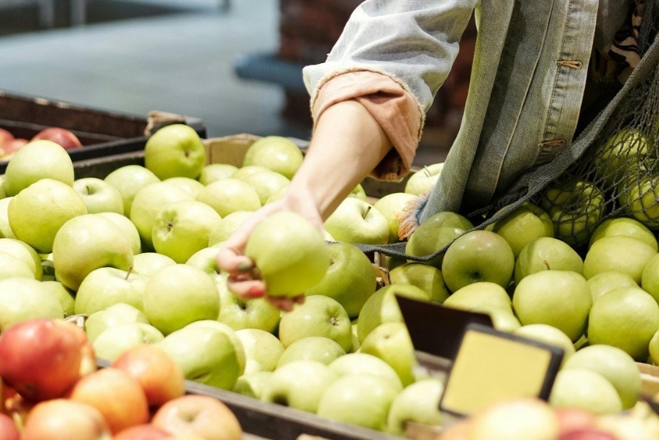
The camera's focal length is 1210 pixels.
Query: the depth at the red apple seen at x=113, y=397?
A) 0.54 m B) 0.13 m C) 0.26 m D) 1.10 m
Result: D
Query: distance the price tag holder seen at x=498, y=370 and the rolled-up sleeve cuff seen at x=382, y=109
A) 0.40 m B) 0.13 m C) 0.23 m D) 0.70 m
Result: A
Query: Please determine whether the price tag holder is closer to the camera than point x=410, y=32.
A) Yes B) No
Result: A
Query: So how far is the red apple seen at x=113, y=397 from point x=410, y=32?
A) 1.23 m B) 0.56 m C) 0.26 m
Result: B
